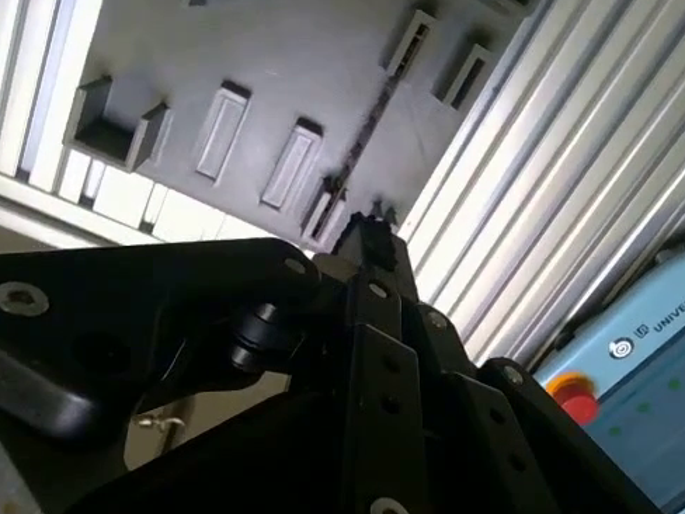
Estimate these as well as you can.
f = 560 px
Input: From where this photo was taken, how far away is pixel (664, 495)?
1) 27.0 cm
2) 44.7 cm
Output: 2)
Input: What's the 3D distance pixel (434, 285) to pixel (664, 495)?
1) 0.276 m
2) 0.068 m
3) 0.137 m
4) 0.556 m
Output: 1)
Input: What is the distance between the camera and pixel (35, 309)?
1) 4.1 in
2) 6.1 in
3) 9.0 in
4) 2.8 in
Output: 4)
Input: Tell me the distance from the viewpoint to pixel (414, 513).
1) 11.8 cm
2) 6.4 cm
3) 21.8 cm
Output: 2)
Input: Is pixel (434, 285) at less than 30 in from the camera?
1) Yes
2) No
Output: 1)
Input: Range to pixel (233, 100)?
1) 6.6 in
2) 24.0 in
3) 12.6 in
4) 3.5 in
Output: 3)
